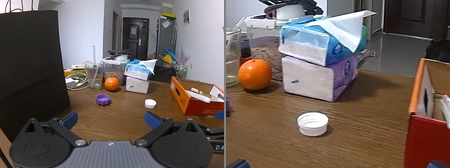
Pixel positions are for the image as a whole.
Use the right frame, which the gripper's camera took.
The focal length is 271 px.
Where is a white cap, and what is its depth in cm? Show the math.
Pixel: (313, 124)
Edge pixels: (297, 124), (328, 124)
Size in pixels = 328 − 297 = 31 px
Real size ≈ 4.1 cm
Depth = focal length × real size / size in pixels = 271 × 4.1 / 31 = 35.8 cm
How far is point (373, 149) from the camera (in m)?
0.325
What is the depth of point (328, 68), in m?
0.419
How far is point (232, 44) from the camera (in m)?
0.467
